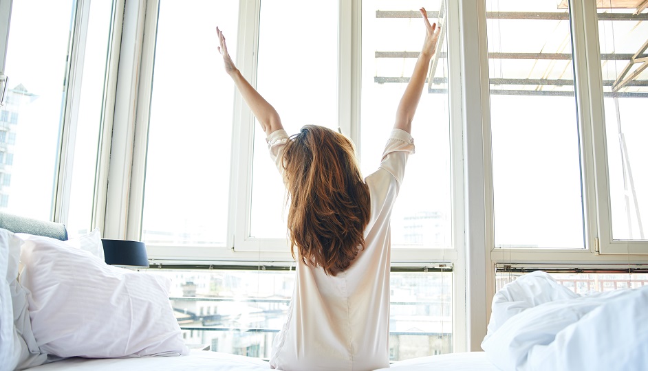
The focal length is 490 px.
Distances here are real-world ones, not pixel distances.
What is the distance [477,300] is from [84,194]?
7.04ft

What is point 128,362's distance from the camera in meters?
1.49

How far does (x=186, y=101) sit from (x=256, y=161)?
60cm

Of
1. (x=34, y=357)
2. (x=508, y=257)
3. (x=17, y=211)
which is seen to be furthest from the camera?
(x=508, y=257)

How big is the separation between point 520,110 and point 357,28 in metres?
1.06

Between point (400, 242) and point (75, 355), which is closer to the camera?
point (75, 355)

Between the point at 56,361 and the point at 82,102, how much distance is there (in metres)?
1.53

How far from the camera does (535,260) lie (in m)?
2.61

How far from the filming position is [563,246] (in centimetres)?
264

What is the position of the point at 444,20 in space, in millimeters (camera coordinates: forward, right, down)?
(2934, 716, -986)

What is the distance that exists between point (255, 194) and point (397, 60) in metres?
1.15

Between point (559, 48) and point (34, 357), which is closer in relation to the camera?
point (34, 357)

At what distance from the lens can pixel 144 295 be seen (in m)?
1.71

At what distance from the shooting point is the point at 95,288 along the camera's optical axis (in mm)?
1564

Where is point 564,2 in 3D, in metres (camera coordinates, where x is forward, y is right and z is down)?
(2.88, 1.40, -1.07)

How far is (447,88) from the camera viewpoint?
285 cm

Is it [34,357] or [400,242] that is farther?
[400,242]

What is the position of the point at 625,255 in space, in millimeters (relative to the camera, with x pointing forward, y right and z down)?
(2600, 1594, 373)

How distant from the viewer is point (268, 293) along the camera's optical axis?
2.72 meters

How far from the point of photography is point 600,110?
107 inches

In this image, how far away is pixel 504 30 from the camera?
9.27 ft

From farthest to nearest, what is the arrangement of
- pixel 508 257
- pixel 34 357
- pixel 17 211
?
pixel 508 257 → pixel 17 211 → pixel 34 357

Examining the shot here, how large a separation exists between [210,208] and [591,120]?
7.20 ft
